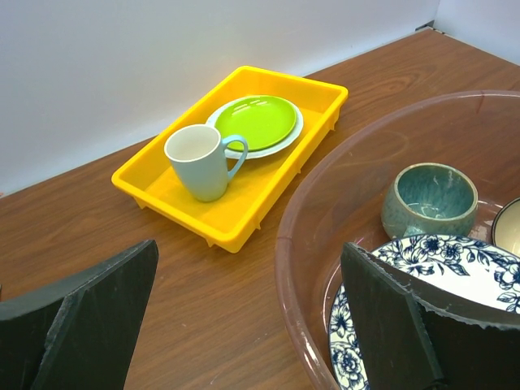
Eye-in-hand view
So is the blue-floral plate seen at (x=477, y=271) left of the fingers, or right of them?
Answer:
Right.
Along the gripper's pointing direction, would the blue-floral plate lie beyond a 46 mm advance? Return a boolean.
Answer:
True
